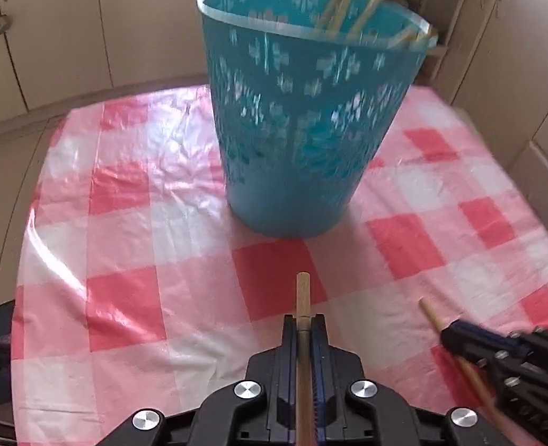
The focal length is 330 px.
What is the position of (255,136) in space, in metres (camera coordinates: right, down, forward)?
(-0.010, -0.046, 0.171)

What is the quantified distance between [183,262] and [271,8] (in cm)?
19.3

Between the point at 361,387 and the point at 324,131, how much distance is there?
123mm

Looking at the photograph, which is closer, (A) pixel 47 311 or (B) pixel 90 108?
(A) pixel 47 311

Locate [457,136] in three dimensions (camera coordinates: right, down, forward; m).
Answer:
(0.231, -0.113, 0.358)

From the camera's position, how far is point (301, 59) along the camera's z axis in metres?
0.12

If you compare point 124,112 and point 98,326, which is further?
point 124,112

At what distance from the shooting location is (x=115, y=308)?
19.6 centimetres

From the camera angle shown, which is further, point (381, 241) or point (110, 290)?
point (381, 241)

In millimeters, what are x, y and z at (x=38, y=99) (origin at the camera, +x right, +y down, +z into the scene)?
(-883, -468, 918)

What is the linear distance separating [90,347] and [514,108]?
3.392ft

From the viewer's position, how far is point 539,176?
2.135ft

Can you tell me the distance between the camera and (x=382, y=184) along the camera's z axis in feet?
0.95

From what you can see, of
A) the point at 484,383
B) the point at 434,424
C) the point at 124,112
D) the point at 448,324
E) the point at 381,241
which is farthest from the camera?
the point at 124,112

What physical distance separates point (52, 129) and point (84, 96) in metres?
0.17

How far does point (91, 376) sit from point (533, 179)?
0.99 meters

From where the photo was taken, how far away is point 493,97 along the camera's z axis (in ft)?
2.51

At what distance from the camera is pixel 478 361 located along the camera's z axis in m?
0.16

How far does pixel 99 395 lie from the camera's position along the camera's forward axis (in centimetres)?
15.9

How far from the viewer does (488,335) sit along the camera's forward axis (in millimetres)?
172

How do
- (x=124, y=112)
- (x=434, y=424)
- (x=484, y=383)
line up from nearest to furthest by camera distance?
(x=434, y=424), (x=484, y=383), (x=124, y=112)

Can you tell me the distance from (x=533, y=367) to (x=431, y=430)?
0.18 meters

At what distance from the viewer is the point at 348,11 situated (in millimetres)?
196
